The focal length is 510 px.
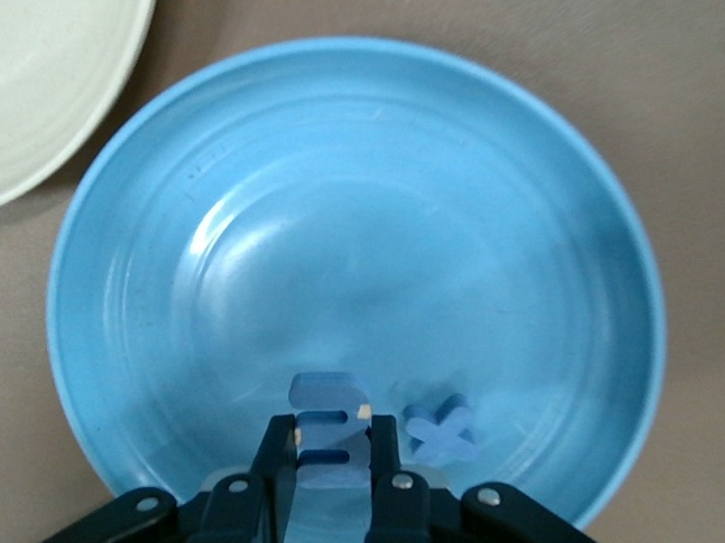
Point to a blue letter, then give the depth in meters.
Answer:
(330,431), 0.147 meters

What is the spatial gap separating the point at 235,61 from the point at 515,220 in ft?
0.33

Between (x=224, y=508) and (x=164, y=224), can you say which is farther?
(x=164, y=224)

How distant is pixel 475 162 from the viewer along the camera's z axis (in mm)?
162

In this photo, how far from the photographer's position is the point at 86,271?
6.69 inches

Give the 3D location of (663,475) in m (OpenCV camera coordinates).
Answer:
(0.118, 0.081, 0.198)

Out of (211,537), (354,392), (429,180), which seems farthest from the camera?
(429,180)

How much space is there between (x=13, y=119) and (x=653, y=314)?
0.22 meters

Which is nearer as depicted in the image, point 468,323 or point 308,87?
point 308,87

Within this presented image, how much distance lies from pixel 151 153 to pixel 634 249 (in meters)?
0.15

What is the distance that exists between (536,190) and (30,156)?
167 millimetres

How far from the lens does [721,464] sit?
0.20 meters

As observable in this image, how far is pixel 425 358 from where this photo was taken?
186mm

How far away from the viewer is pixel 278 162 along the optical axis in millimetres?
170

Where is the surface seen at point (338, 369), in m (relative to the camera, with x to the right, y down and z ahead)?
(-0.009, 0.037, 0.190)

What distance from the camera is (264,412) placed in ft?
0.64

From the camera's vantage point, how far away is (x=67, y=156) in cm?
15.2

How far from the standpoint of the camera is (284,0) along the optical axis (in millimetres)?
162
